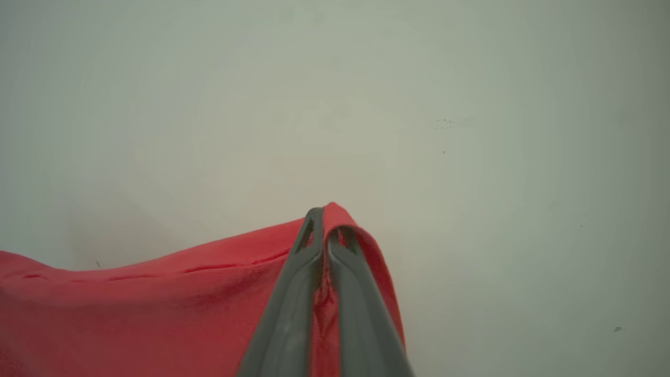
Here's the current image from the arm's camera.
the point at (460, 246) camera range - 214 mm
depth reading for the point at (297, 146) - 230 mm
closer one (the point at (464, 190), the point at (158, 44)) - the point at (464, 190)
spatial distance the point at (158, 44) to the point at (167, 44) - 11 mm
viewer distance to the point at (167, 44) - 246 mm
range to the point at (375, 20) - 213 mm
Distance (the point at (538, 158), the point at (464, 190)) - 57 mm
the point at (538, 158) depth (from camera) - 190 mm
